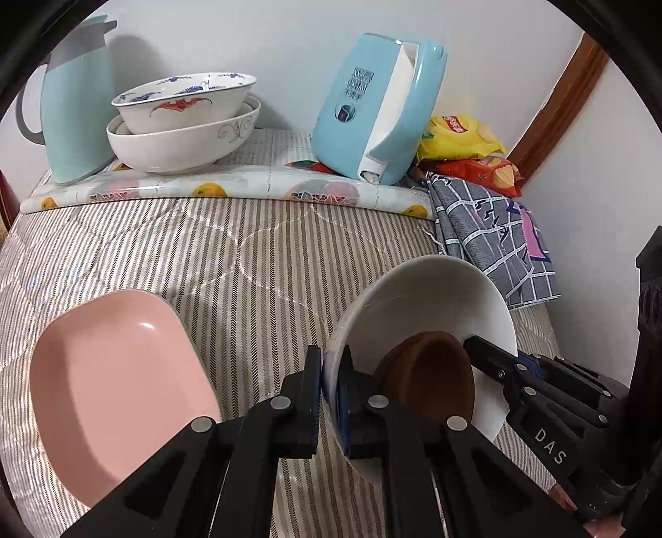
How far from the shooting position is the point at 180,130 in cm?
16.5

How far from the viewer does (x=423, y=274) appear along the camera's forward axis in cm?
12.5

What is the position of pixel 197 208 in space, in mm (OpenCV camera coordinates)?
(-134, -82, 232)

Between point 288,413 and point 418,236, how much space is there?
0.928 feet

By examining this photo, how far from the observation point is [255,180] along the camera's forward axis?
9.37 inches

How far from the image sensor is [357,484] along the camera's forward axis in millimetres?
149

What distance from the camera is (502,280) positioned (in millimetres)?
250

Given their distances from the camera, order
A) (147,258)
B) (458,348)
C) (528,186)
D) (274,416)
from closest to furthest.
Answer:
(274,416)
(458,348)
(147,258)
(528,186)

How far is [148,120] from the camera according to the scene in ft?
0.52

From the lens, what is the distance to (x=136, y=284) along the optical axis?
176 millimetres

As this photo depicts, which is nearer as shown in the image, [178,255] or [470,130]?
[178,255]

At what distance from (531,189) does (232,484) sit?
71.4 centimetres

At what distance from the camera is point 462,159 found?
13.14 inches

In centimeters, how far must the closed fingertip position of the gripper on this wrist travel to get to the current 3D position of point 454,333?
8.1

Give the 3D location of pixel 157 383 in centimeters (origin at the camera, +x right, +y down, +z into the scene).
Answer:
(-11.8, 6.7, 13.9)

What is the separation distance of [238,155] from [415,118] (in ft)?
0.74

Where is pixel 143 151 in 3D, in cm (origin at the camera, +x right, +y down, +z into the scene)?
(-17.4, -12.9, 16.8)

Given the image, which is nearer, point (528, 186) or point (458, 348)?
point (458, 348)

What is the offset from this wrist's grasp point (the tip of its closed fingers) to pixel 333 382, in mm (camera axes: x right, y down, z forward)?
(3, 0, -42)

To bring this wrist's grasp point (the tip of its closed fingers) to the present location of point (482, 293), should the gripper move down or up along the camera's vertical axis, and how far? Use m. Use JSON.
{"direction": "up", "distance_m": 0.032}

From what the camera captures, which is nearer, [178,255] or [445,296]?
[445,296]

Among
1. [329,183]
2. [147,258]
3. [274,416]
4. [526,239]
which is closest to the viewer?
[274,416]

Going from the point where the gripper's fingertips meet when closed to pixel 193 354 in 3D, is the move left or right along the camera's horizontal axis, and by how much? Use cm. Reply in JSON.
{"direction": "left", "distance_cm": 8.2}

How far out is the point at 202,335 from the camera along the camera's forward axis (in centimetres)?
17.6

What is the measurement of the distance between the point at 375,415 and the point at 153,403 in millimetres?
154

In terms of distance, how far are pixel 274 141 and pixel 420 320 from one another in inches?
13.00

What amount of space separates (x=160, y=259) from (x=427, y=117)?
278 millimetres
